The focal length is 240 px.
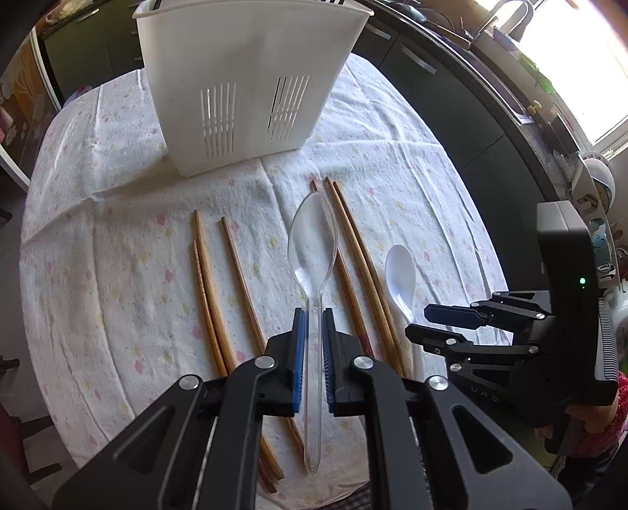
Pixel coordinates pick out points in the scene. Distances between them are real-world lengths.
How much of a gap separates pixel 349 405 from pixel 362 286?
0.500 ft

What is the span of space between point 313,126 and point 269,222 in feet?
0.333

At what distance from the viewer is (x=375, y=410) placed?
52 millimetres

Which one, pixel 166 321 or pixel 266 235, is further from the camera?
pixel 266 235

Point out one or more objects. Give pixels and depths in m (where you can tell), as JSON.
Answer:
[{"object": "clear spoon", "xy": [312, 250]}, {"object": "white bin", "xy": [243, 77], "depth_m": 0.119}]

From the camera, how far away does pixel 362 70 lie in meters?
0.334

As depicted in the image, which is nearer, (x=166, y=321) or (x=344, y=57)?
(x=344, y=57)

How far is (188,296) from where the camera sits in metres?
0.168

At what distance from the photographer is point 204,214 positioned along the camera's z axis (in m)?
0.190

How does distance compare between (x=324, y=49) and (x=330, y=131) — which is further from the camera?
(x=330, y=131)

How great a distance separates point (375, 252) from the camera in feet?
0.734

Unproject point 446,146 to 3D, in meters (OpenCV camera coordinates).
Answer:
(0.376, -0.309, 0.546)

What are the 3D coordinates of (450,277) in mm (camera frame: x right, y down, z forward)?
(158, 23, 243)

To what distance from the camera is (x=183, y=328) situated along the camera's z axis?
0.160m

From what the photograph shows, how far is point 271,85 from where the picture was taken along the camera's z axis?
13.5 centimetres

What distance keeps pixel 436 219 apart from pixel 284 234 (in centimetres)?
18.5

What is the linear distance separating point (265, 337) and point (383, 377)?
0.417 feet

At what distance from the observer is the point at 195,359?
156mm
